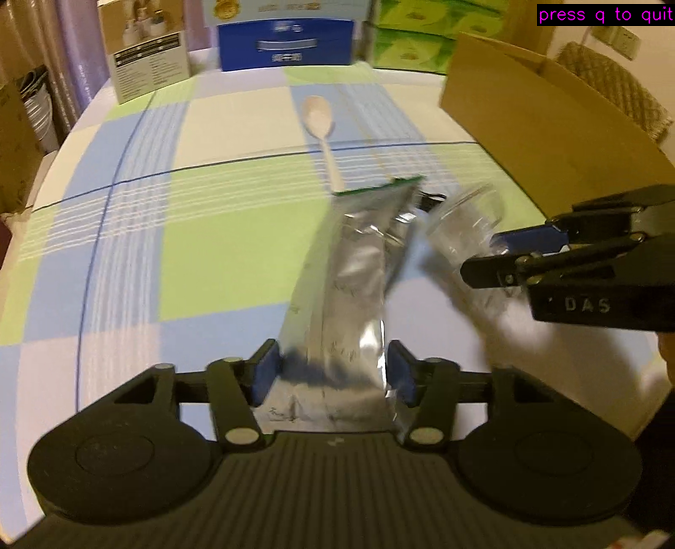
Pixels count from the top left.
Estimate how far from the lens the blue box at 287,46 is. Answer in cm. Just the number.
42.2

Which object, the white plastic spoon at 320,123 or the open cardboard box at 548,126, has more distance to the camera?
white plastic spoon

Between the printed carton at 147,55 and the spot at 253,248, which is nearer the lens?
spot at 253,248

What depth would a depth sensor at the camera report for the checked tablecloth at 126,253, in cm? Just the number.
22.2

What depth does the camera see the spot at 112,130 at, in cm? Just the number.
32.5

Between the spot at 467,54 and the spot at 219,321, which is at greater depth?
spot at 467,54

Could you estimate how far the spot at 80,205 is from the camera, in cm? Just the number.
24.7

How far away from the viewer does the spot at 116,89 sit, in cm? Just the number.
34.2

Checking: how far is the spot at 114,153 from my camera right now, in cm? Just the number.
29.6

